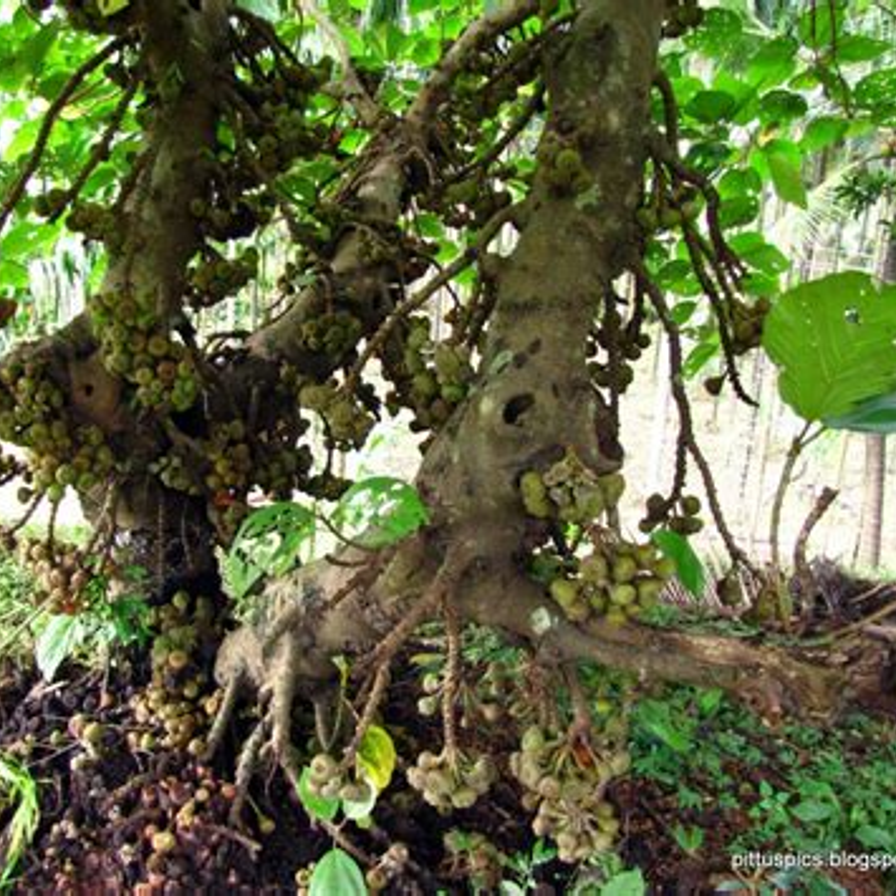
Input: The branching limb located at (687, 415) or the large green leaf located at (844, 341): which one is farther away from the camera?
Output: branching limb
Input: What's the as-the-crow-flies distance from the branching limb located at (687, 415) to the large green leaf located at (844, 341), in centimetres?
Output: 25.8
